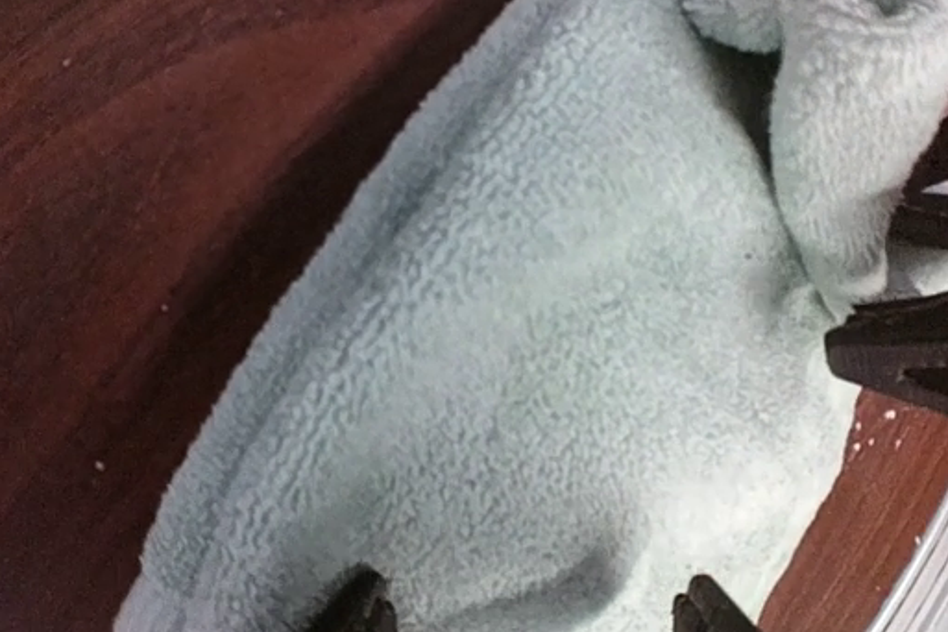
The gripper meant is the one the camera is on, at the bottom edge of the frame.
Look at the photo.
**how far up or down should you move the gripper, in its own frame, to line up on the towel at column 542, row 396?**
Up 1.3 inches

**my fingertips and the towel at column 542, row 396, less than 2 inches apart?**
Yes

